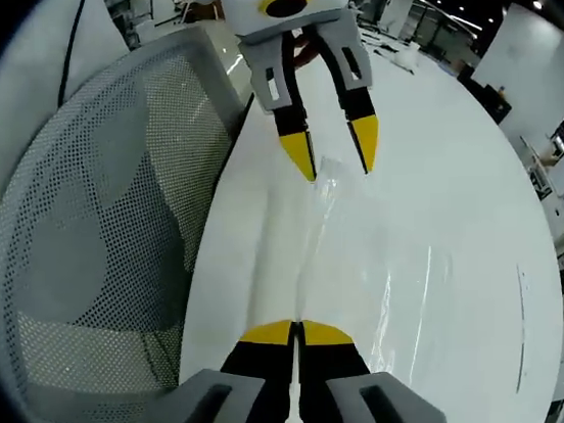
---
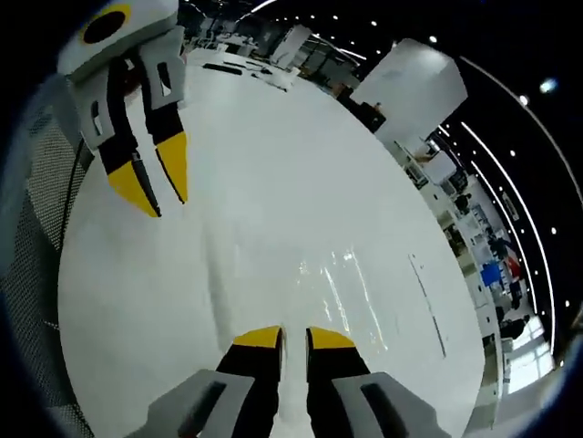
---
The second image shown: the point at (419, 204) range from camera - 747 mm.
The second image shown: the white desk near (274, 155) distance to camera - 326 mm.
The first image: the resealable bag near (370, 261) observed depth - 215 mm.
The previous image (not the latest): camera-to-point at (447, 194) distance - 287 mm.
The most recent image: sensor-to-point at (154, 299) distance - 126 mm.
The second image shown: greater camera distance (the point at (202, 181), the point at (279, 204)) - The point at (279, 204).
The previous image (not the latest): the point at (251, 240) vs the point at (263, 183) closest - The point at (251, 240).
